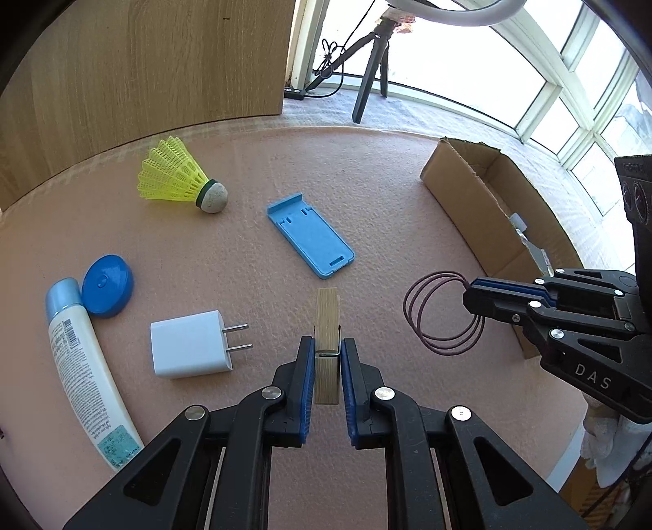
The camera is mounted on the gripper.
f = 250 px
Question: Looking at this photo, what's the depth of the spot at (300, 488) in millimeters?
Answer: About 115 millimetres

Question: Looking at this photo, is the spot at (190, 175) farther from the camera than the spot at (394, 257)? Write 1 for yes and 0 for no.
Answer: 0

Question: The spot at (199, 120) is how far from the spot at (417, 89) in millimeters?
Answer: About 523 millimetres

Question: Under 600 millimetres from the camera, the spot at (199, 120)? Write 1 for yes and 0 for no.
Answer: 1

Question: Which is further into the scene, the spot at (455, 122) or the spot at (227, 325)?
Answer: The spot at (455, 122)

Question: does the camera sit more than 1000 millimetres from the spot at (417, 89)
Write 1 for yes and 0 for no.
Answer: 0

